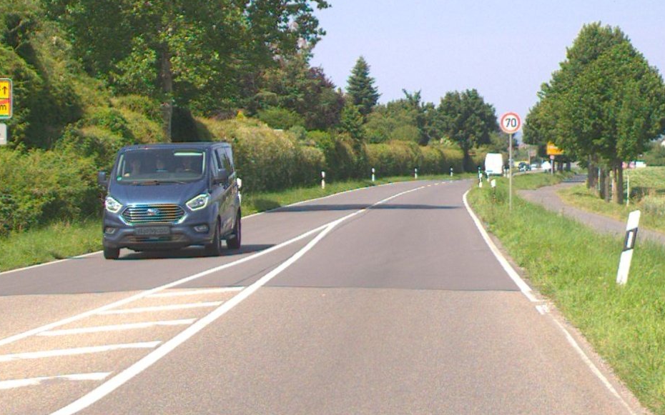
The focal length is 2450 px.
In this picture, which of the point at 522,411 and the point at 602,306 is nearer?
the point at 522,411

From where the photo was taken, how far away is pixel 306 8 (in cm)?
7966

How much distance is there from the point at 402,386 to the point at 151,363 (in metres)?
2.40

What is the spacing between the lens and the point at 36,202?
5087 centimetres

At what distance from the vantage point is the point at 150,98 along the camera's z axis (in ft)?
245

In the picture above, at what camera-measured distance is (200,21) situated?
77003 mm

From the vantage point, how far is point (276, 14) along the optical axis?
78101mm

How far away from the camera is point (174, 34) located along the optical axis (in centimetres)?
7801

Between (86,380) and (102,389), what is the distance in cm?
62

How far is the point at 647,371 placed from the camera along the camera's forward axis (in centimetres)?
1761

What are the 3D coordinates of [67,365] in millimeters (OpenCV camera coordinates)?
(-1973, 1168, 18318)

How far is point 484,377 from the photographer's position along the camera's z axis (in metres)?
17.4

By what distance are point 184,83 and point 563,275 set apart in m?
49.6

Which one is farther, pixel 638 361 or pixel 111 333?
pixel 111 333

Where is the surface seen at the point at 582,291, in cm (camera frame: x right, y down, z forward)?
(277, 93, 2716)

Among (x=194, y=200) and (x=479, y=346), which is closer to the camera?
(x=479, y=346)

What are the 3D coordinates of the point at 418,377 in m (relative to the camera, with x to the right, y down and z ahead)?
(0.61, 1.19, 17.27)

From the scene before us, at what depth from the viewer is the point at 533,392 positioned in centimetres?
1631

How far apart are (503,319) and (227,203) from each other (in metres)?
18.7

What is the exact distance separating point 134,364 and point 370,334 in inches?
149

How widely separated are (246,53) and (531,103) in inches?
472

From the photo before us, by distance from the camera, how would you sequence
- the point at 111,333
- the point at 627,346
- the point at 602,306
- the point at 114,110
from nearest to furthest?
the point at 627,346 → the point at 111,333 → the point at 602,306 → the point at 114,110

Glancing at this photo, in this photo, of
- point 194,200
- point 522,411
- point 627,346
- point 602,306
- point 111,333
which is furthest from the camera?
point 194,200
